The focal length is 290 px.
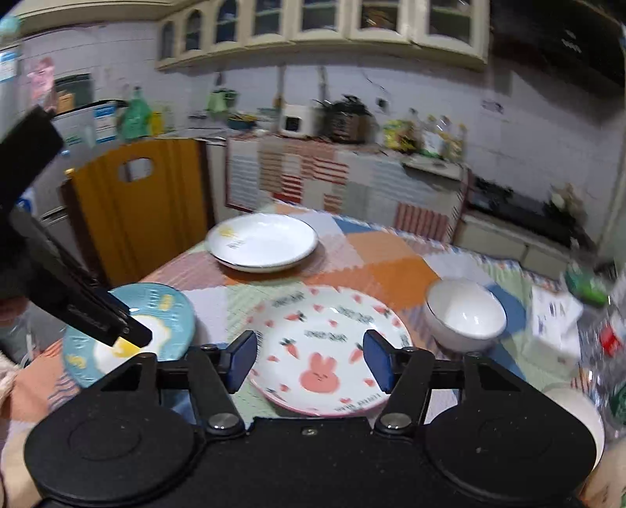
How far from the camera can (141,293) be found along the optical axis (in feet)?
1.293

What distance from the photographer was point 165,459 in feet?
0.135

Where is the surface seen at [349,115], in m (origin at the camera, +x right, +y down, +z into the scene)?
(0.226, -0.859, 1.416)

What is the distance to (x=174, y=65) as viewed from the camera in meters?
1.759

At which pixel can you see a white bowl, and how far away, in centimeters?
(466, 313), 37.9 centimeters

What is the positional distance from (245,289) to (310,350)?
0.164 metres

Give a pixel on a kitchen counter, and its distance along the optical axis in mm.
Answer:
[352, 168], 1344 mm

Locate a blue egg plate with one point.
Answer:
[154,331]

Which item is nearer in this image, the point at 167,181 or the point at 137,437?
the point at 137,437

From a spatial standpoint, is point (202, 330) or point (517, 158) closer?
point (202, 330)

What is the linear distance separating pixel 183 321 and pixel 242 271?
6.28 inches

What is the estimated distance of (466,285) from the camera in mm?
384

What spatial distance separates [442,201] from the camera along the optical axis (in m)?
1.198

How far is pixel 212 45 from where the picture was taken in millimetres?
1478

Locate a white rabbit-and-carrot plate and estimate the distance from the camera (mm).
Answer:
[331, 348], 353 mm

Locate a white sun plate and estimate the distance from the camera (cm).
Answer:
[262, 242], 57.0 cm

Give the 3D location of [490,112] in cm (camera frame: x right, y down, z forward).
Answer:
(99.6, -87.9, 119.1)

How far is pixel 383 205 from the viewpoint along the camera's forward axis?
53.50 inches

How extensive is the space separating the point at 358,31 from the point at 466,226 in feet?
3.679

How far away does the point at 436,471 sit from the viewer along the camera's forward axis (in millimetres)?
41

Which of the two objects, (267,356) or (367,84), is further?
(367,84)

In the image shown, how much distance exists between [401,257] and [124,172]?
65.5 cm
